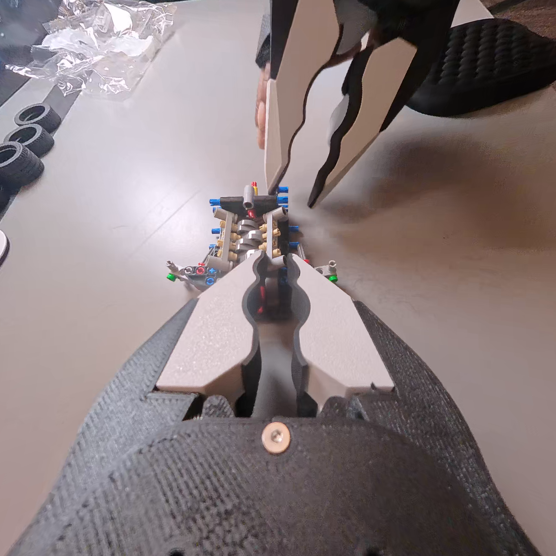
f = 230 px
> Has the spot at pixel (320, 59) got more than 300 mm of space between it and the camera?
nope
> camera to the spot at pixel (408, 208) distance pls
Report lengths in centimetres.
19.9 cm
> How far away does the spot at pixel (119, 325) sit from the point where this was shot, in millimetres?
172 mm
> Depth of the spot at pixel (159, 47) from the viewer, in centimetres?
35.7 cm
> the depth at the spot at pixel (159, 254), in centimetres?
19.7 cm
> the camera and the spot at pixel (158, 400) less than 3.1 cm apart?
nope
